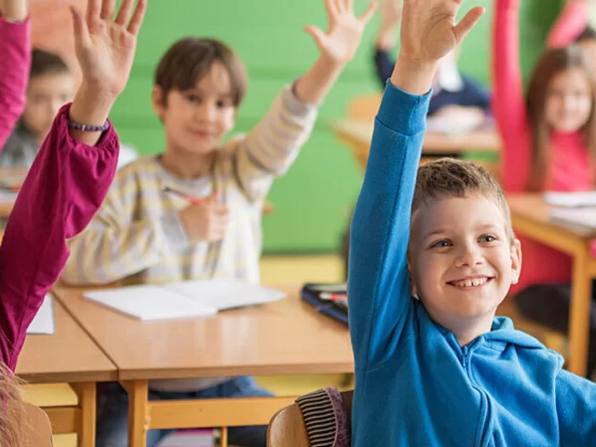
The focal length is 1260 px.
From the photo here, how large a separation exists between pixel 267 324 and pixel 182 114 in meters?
0.66

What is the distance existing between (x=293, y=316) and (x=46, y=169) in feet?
2.50

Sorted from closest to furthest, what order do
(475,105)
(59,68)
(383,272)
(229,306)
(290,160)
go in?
(383,272), (229,306), (290,160), (59,68), (475,105)

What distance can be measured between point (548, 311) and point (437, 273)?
7.08ft

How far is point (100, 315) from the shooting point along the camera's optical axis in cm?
232

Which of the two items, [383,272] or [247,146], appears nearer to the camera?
[383,272]

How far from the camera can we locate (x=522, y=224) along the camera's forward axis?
364 cm

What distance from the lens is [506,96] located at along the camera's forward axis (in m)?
4.03

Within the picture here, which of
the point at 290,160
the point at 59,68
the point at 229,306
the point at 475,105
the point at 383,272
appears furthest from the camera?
the point at 475,105

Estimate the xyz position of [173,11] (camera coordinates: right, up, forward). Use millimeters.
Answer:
(-585, 1004, 6058)

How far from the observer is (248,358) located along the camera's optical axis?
6.64 feet

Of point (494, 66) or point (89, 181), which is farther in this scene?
point (494, 66)

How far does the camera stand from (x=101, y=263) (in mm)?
2594

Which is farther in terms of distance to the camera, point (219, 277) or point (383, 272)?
point (219, 277)

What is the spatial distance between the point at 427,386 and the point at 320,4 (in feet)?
15.9

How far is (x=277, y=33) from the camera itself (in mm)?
6180

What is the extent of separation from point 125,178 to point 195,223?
22 centimetres

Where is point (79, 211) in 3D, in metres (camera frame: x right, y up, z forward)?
(-0.29, 0.02, 1.73)

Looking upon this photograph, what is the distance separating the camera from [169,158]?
2.79 meters

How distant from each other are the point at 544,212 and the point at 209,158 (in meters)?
1.23

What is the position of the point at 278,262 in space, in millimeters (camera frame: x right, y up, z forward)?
(-92, -189, 6195)

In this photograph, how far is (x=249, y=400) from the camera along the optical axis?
2.11 metres

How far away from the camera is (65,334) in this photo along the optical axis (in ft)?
7.11
